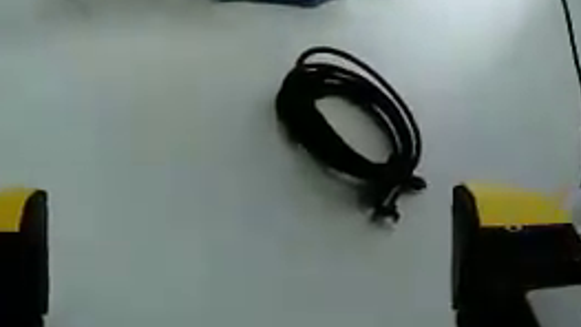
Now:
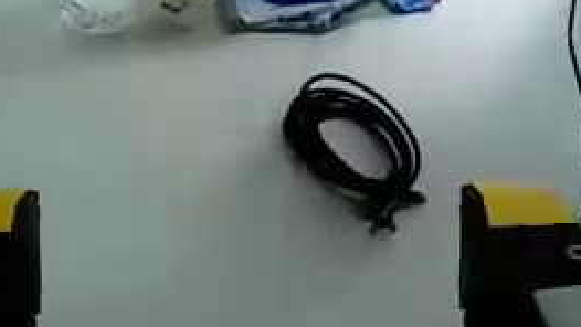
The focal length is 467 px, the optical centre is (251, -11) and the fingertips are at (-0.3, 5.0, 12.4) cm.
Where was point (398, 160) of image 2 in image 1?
[398, 143]
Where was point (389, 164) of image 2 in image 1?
[390, 147]
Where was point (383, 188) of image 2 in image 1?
[385, 174]
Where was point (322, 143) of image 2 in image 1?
[320, 122]
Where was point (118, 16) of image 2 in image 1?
out of view
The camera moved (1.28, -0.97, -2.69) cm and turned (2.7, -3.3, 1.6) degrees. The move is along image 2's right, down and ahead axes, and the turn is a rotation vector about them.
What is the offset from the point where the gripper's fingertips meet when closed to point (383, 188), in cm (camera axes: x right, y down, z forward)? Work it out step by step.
In image 1: (385, 174)
Lens distortion: large, but it has little effect on this depth
With the camera's turn undone = (385, 174) rotated by (-2.7, 3.3, -1.6) degrees = (423, 199)
Shift in x = 423 - 383 = 40 px
Pixels from centre = 423 - 251 = 172 px
Depth = (focal length * move right - pixels from centre * move ahead) / shift = (467 * 1.28 - 172 * (-2.69)) / 40 = (597.76 - (-462.68)) / 40 = 1060.44 / 40 = 26.5 cm
Right of the camera ~ 8.3 cm
Down from the camera ~ 12.5 cm
From the fingertips = (right, down, depth) - fingertips = (8.3, 12.5, 26.5) - (-0.3, 5.0, 12.4) = (8.6, 7.5, 14.1) cm
Would closing now pinch that exact spot? no
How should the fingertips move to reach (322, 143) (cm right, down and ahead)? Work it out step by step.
In image 1: (320, 122)
Lens distortion: small
With the camera's turn undone = (320, 122) rotated by (-2.7, 3.3, -1.6) degrees = (353, 145)
Shift in x = 353 - 322 = 31 px
Pixels from centre = 353 - 251 = 102 px
Depth = (focal length * move right - pixels from centre * move ahead) / shift = (467 * 1.28 - 102 * (-2.69)) / 31 = (597.76 - (-274.38)) / 31 = 872.14 / 31 = 28.1 cm
Right of the camera ~ 4.5 cm
Down from the camera ~ 9.7 cm
From the fingertips = (right, down, depth) - fingertips = (4.5, 9.7, 28.1) - (-0.3, 5.0, 12.4) = (4.8, 4.7, 15.7) cm
Would closing now pinch that exact spot? no
